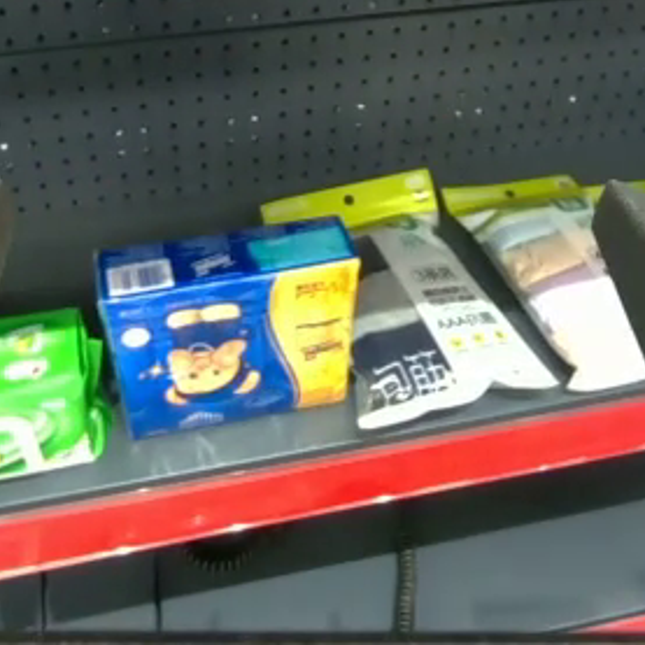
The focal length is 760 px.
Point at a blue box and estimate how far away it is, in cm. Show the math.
Position in the image: (222, 324)
Edges: (111, 346), (351, 304)
Apparent size = √((351 − 111)² + (346 − 304)²) = 244 px
Physical size ≈ 15.5 cm
Distance = focal length × physical size / apparent size = 760 × 15.5 / 244 = 48.3 cm
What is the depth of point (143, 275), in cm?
46.3
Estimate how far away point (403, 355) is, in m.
0.55
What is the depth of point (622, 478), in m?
0.89
